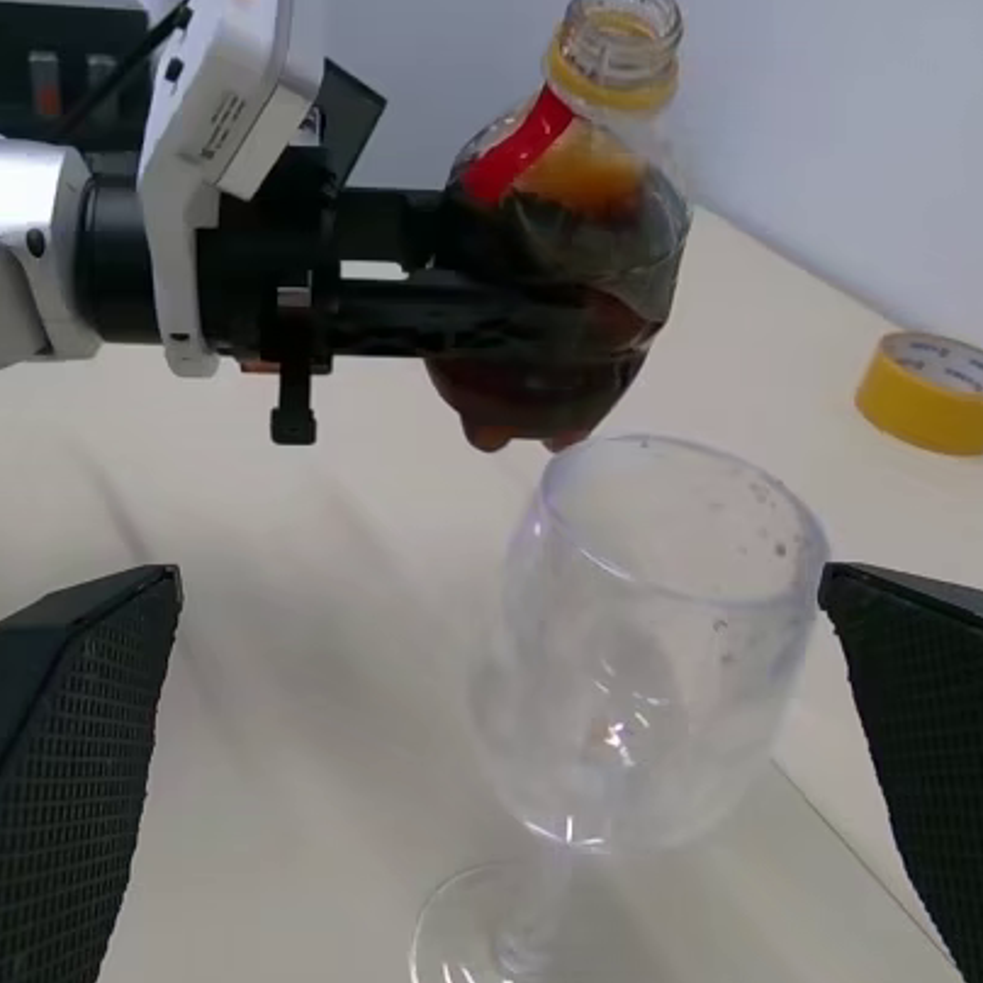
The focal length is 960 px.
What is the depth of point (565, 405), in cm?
27.6
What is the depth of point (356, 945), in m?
0.29
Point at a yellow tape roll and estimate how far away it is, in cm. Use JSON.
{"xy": [933, 392], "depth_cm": 56.0}
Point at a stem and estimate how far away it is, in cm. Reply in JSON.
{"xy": [526, 940], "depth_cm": 29.7}
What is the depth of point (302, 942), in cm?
29.1
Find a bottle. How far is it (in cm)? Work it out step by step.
Position in the image: (565, 210)
Edges: (443, 203), (690, 224)
Apparent size = √((690 − 443)² + (224 − 203)²) = 248 px
Real size ≈ 6.5 cm
Distance from the camera = focal length × real size ÷ apparent size = 960 × 6.5 ÷ 248 = 25.2 cm
